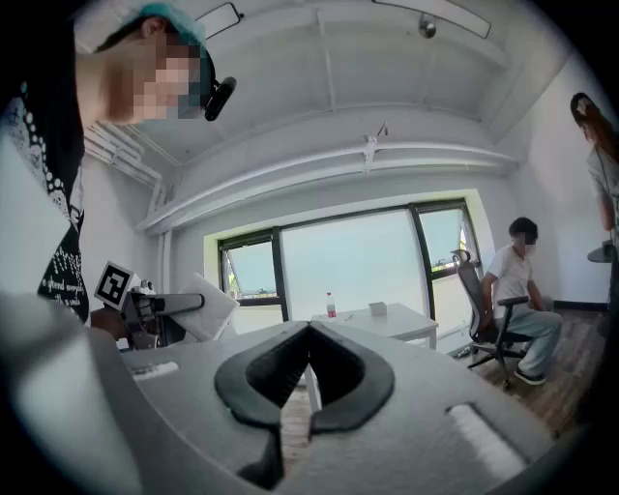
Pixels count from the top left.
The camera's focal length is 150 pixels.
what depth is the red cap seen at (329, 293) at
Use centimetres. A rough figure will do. 111 cm
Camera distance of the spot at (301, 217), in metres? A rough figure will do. 1.59 m
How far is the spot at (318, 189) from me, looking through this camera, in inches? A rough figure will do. 58 in
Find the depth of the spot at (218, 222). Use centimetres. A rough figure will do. 164 cm
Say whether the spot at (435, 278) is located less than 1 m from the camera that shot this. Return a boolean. False
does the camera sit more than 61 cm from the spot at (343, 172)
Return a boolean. True
